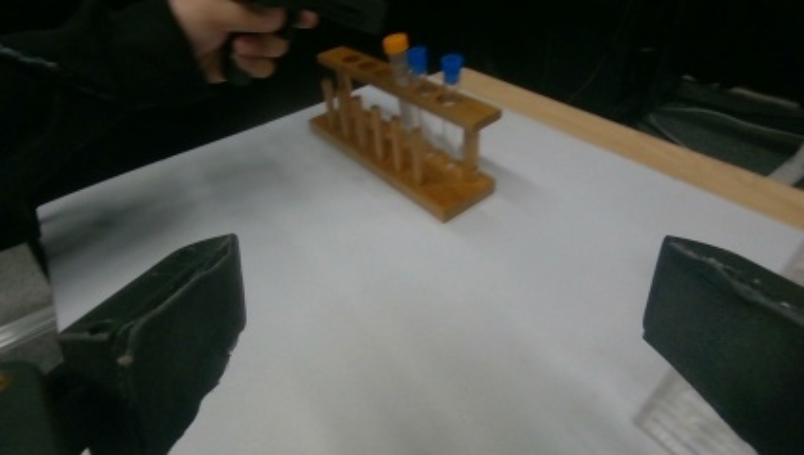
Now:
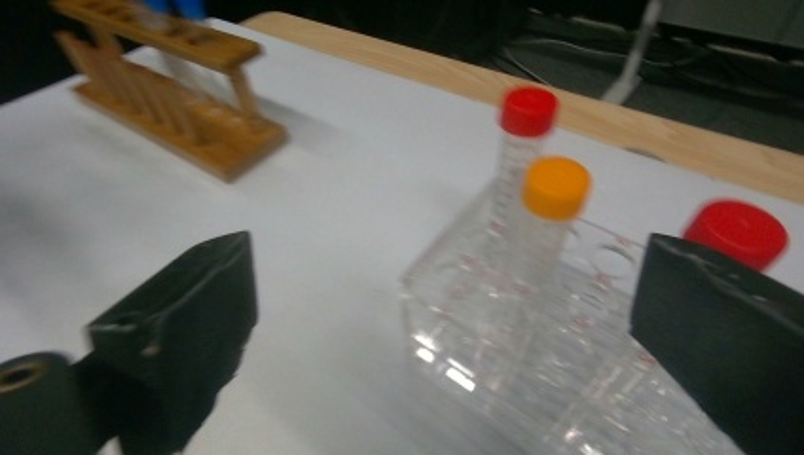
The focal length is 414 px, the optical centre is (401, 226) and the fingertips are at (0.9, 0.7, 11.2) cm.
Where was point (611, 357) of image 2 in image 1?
out of view
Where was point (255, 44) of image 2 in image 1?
[498, 111]
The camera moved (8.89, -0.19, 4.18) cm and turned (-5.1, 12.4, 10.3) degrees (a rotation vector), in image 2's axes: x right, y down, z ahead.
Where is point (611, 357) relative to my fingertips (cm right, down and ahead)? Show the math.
Same point in image 1: out of view, so can't triangulate
Estimated depth ≈ 14.3 cm
Right of the camera = (x − centre x) × depth / focal length = (611 − 401) × 14.3 / 414 = 7.3 cm
Down from the camera = (y − centre y) × depth / focal length = (357 − 226) × 14.3 / 414 = 4.5 cm
Offset = (right, down, depth) − fingertips = (7.3, 4.5, 14.3) − (0.9, 0.7, 11.2) = (6.4, 3.8, 3.1) cm
If I closed now, would that point be between the fingertips? no
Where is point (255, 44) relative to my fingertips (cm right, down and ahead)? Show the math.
Same point in image 1: (498, 111)
Lens distortion: small
Without the rotation = (498, 111) rotated by (5.1, -12.4, -10.3) degrees = (383, 65)
Shift in x = 383 − 255 = 128 px
Pixels from centre = 383 − 401 = -18 px
Depth = (focal length × move right − pixels from centre × move ahead) / shift = (414 × 8.89 − (-18) × 4.18) / 128 = (3680.46 − (-75.24)) / 128 = 3755.7 / 128 = 29.3 cm
Right of the camera ≈ -10.5 cm
Down from the camera ≈ -13.1 cm
Offset = (right, down, depth) − fingertips = (-10.5, -13.1, 29.3) − (0.9, 0.7, 11.2) = (-11.4, -13.8, 18.1) cm
If I closed now, would that point be between the fingertips? no
